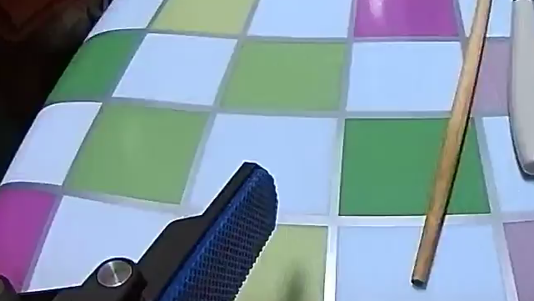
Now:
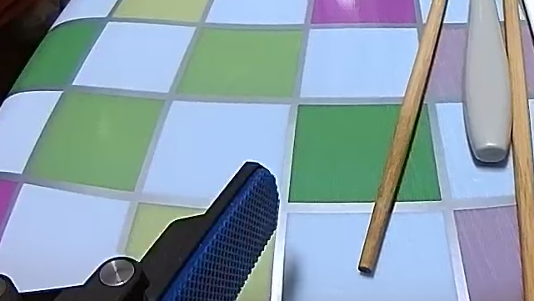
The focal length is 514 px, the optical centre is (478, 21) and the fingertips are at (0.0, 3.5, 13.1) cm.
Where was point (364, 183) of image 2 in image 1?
[413, 196]
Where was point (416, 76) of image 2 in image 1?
[463, 90]
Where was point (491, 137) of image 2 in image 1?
out of view
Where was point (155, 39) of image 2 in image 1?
[196, 51]
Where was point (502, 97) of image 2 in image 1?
out of view
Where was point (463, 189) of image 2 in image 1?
[512, 202]
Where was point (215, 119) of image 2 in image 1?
[260, 132]
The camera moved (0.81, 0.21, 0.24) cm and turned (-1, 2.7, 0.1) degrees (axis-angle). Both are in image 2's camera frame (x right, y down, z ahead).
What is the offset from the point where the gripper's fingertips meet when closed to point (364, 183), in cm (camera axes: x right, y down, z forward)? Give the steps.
Match in image 1: (413, 196)
Lens distortion: too large to triangulate
Depth by eye: about 15.3 cm
Right of the camera: about -3.6 cm
Down from the camera: about 5.1 cm
From the fingertips = (right, down, depth) - fingertips = (-3.6, 5.1, 15.3) - (0.0, 3.5, 13.1) = (-3.6, 1.6, 2.2) cm
Is that point where the fingertips would close? no
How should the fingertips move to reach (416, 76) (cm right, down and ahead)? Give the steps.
Match in image 1: (463, 90)
Lens distortion: small
Corrected for the turn = (463, 90) rotated by (1, -2.7, -0.1) degrees = (439, 81)
Parallax in x = 439 - 416 = 23 px
Pixels from centre = 439 - 478 = -39 px
Depth = (focal length * move right - pixels from centre * move ahead) / parallax = (514 * 0.81 - (-39) * 0.24) / 23 = (416.34 - (-9.36)) / 23 = 425.7 / 23 = 18.5 cm
Right of the camera = (x - centre x) * depth / focal length = (416 - 478) * 18.5 / 514 = -2.2 cm
Down from the camera = (y - centre y) * depth / focal length = (76 - 21) * 18.5 / 514 = 2.0 cm
From the fingertips = (right, down, depth) - fingertips = (-2.2, 2.0, 18.5) - (0.0, 3.5, 13.1) = (-2.2, -1.5, 5.4) cm
Is that point where the fingertips would close? no
